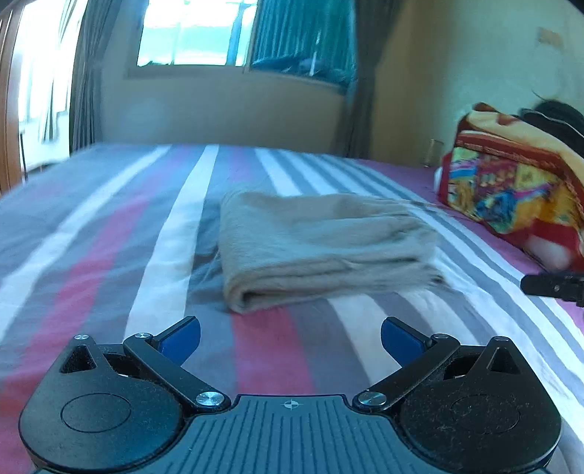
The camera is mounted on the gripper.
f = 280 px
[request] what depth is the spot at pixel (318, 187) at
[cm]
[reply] approx. 64.8 cm
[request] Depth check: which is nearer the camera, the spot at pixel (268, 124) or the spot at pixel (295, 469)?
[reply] the spot at pixel (295, 469)
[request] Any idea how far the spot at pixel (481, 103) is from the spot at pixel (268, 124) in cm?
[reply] approx. 130.0 cm
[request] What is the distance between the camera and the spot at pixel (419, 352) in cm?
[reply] approx. 9.2 cm
